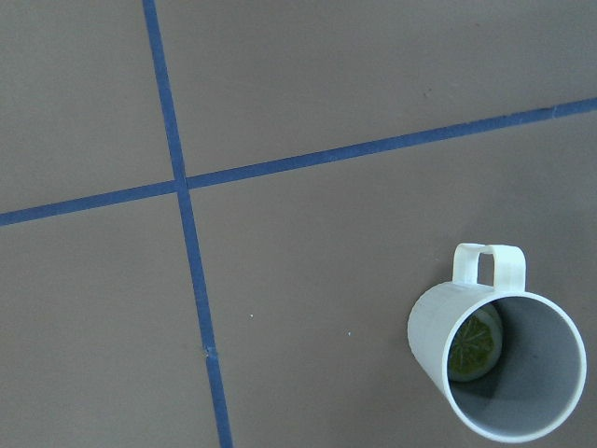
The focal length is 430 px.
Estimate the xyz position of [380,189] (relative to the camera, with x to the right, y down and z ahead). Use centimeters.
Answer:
(6.5, -2.9, 34.9)

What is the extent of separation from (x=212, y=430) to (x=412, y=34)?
0.356m

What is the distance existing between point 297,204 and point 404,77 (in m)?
0.135

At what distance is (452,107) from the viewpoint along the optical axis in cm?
35.1

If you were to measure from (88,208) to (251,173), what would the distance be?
0.440ft

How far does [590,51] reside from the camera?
0.351 m

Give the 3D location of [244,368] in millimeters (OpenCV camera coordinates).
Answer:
(-43, 112, 345)

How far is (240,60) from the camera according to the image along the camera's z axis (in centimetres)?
35.3

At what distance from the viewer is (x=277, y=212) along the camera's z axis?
349 mm

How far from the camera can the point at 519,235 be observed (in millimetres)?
347

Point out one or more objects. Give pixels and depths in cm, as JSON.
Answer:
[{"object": "cup", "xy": [522, 400], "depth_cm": 27.9}, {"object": "yellow-green lemon", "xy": [474, 341], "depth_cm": 32.4}]

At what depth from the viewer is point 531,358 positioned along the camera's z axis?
0.293m

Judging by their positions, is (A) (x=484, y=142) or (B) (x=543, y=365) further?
(A) (x=484, y=142)

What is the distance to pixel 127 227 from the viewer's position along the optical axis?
34.8cm

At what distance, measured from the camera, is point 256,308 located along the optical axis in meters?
0.346

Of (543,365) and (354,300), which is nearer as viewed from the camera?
(543,365)

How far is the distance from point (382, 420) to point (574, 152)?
10.38 inches

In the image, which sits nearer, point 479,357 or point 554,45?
point 479,357
